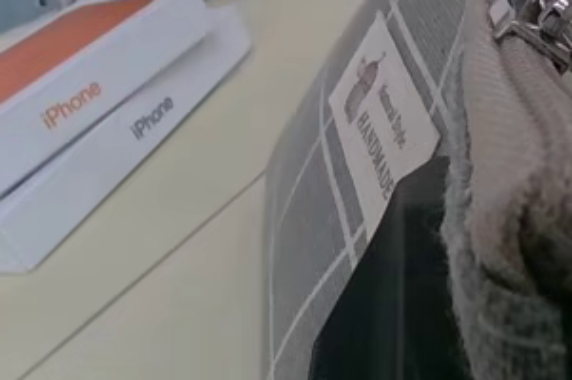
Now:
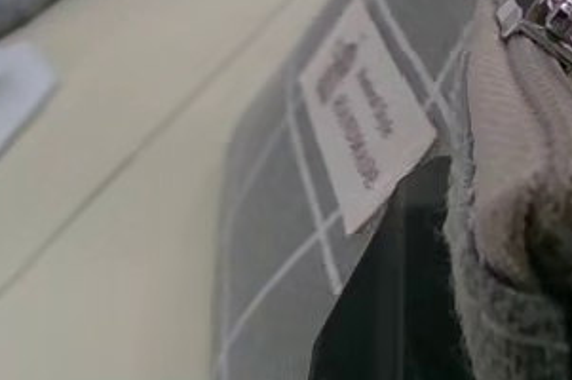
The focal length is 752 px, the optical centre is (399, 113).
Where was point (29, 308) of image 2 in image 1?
[232, 240]
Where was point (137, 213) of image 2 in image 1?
hidden
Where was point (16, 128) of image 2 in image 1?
[216, 82]
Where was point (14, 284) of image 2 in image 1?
[218, 217]
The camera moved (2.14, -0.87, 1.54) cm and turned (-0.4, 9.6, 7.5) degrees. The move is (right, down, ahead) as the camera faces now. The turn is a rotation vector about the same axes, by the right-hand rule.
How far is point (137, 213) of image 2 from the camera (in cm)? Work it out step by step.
In image 1: hidden, so can't triangulate
Depth by eye ≈ 25.5 cm
